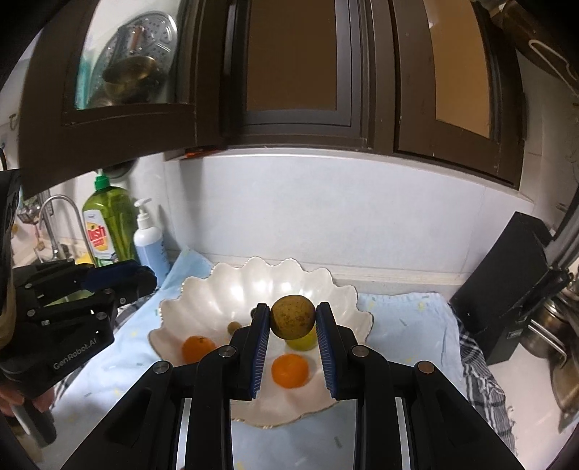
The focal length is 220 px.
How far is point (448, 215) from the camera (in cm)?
32.0
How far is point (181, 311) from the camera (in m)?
0.298
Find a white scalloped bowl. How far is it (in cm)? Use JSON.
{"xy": [220, 299], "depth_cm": 35.6}
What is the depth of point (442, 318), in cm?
30.1
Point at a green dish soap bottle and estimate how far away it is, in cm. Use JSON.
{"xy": [107, 213], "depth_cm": 29.4}
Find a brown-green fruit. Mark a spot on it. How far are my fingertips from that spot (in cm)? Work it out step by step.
Where the fingertips would meet: pixel (294, 310), depth ~ 12.9 cm
Brown-green fruit: pixel (292, 317), depth ~ 11.5 cm
Ahead = object depth - fingertip depth = 11.5 - 12.9 = -1.4 cm
Right of the fingertips ~ -0.1 cm
Down from the fingertips ~ 0.0 cm
Total distance = sqrt(ahead**2 + right**2 + down**2) = sqrt((-1.4)**2 + (-0.1)**2 + 0.0**2) = 1.4 cm
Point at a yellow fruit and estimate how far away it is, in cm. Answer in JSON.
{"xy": [306, 343], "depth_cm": 27.7}
